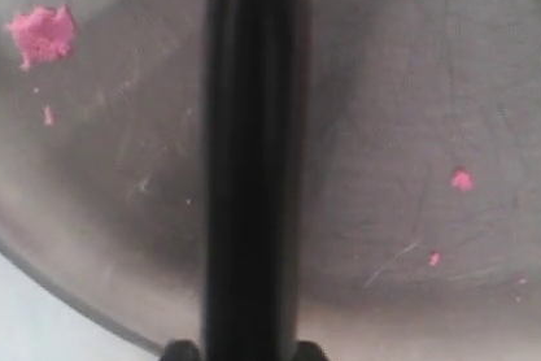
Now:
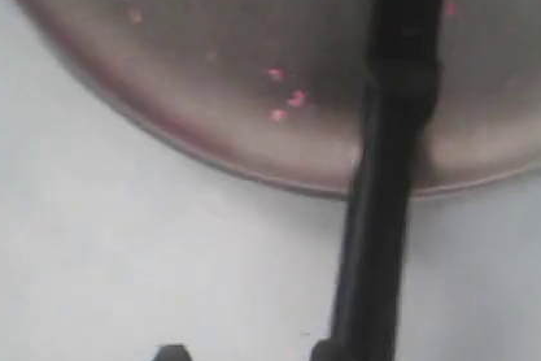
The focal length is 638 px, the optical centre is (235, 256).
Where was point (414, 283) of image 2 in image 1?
out of view
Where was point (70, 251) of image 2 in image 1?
out of view
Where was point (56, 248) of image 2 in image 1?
out of view
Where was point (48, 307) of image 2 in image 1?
out of view
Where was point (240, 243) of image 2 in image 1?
out of view
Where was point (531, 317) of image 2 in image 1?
out of view
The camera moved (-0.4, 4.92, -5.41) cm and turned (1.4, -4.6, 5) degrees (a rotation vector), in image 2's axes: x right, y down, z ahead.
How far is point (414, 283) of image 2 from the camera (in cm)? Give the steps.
In image 1: out of view, so can't triangulate
Depth by eye ≈ 21.9 cm
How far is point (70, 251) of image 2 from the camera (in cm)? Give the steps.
In image 1: out of view, so can't triangulate
Depth by eye ≈ 23.4 cm
